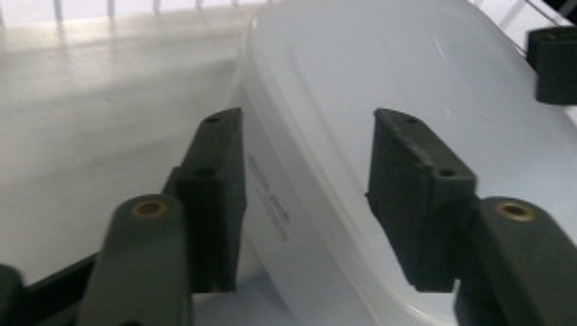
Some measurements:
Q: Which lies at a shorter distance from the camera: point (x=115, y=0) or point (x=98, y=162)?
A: Point (x=98, y=162) is closest.
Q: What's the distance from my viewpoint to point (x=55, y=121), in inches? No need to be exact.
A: Point (x=55, y=121) sits about 7 inches away.
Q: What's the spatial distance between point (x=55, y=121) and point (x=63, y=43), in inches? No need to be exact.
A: Approximately 2 inches.
